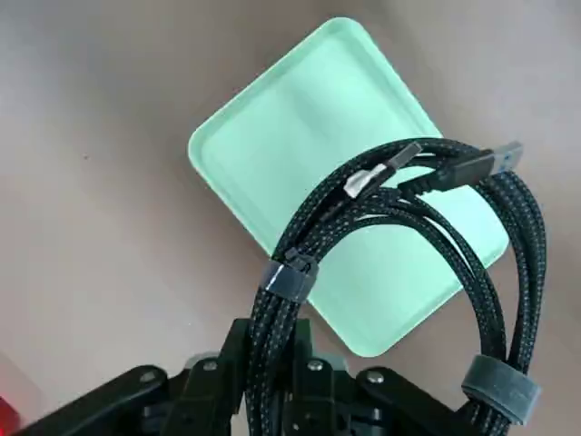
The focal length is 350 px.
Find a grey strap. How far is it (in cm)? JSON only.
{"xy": [491, 381], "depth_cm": 14.4}
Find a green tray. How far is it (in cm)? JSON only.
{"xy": [331, 100], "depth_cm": 43.7}
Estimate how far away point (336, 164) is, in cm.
44.7
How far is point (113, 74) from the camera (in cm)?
41.9
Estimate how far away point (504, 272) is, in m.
0.481
